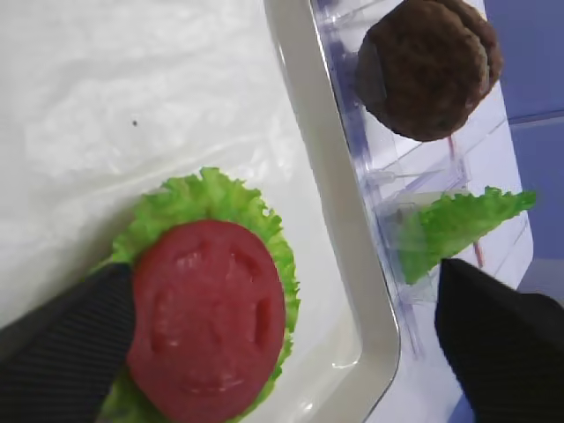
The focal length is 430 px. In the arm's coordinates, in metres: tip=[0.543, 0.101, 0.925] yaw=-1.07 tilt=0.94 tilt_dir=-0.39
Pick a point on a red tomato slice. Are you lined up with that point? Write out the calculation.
Red tomato slice: pixel (206, 317)
Spot straight below the gripper: (159, 284)
Offset right in the picture ≈ 0.023 m
Offset up in the picture ≈ -0.015 m
Picture right, in the arm's axes = (cos(yaw), sin(yaw)) = (cos(-1.07), sin(-1.07)) = (0.480, -0.877)
Picture up, in the arm's axes = (-sin(yaw), cos(yaw)) = (0.877, 0.480)
Move = offset right * picture right + offset up * picture up = 0.023 * (0.480, -0.877) + (-0.015) * (0.877, 0.480) = (-0.002, -0.027) m
Target = tip + move = (0.543, 0.101) + (-0.002, -0.027) = (0.541, 0.074) m
Length of the move = sqrt((-0.002)^2 + (-0.027)^2) = 0.027 m
Lined up (within 0.02 m)? 0.027 >= 0.02, so no
